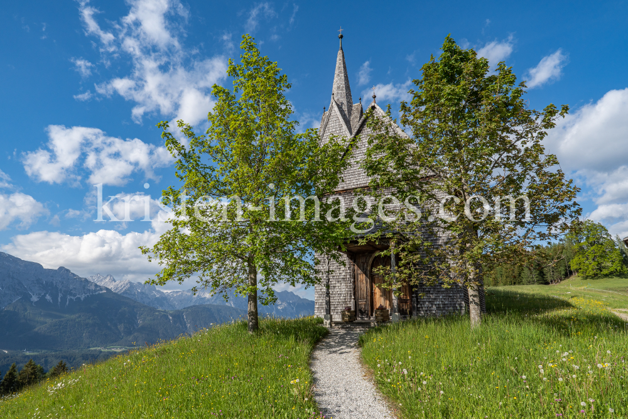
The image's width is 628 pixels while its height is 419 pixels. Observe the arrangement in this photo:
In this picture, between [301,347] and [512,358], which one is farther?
[301,347]

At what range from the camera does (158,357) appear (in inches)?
393

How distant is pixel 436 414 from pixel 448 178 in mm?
7077

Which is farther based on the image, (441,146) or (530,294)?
(530,294)

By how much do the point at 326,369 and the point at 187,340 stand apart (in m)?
6.02

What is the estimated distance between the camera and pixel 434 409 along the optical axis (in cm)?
529

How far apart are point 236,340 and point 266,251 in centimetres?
322

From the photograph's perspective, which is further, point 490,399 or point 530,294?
point 530,294

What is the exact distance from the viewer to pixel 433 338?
868cm

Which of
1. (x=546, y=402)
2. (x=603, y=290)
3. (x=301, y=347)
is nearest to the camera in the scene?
(x=546, y=402)

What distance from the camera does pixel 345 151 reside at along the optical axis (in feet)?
41.8

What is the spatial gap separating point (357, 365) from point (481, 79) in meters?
9.56

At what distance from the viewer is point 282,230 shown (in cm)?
1029

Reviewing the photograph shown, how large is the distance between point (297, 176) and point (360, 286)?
28.8 feet

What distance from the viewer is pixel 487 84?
33.5 feet

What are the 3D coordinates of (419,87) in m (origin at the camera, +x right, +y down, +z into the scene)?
(3.65, -4.20, 10.84)

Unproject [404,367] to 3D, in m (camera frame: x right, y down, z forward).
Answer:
(2.03, 3.57, 7.07)

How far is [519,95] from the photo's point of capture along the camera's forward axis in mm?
9523

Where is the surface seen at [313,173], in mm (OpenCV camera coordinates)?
(-35, -1355, 11680)

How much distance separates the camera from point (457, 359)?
6902 mm

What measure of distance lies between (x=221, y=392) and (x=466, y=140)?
9.23m

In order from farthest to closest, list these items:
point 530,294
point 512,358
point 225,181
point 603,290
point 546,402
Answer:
point 603,290, point 530,294, point 225,181, point 512,358, point 546,402

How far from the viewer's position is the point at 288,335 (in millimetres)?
10961
